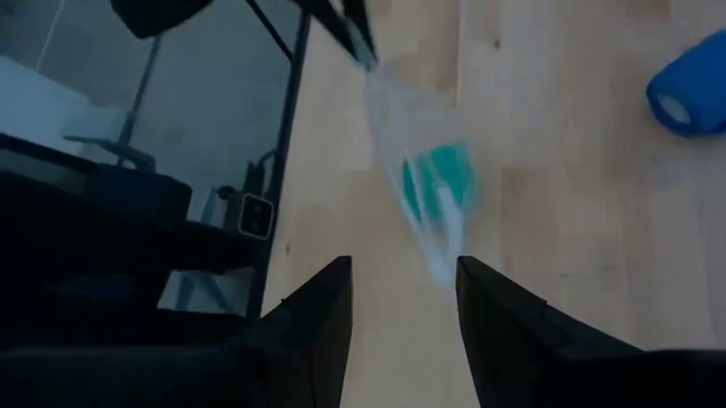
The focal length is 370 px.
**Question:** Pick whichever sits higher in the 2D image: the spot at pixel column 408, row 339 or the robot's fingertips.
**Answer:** The robot's fingertips.

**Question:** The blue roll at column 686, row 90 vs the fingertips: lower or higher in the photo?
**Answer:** Higher.

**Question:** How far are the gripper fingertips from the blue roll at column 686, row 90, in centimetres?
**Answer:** 25.5 cm.

